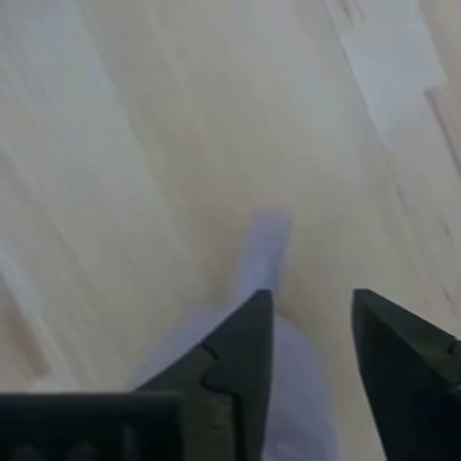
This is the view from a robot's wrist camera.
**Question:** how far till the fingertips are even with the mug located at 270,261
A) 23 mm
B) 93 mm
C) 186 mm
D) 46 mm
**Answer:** B

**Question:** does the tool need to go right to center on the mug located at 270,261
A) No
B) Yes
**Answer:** A

